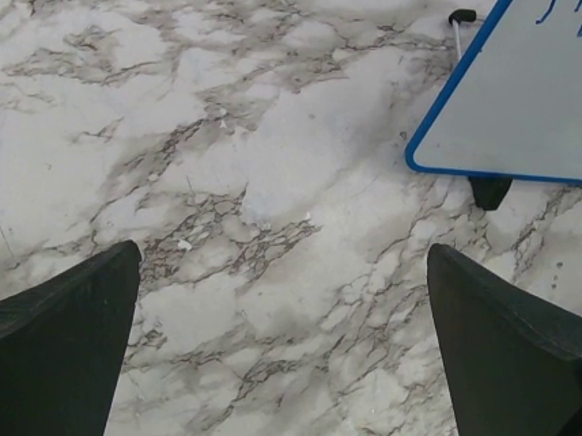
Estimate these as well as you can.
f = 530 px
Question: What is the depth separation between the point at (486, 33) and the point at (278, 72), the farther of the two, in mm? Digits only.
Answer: 97

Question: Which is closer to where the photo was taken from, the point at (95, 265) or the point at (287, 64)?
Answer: point at (95, 265)

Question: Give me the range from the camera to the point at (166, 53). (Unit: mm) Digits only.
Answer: 358

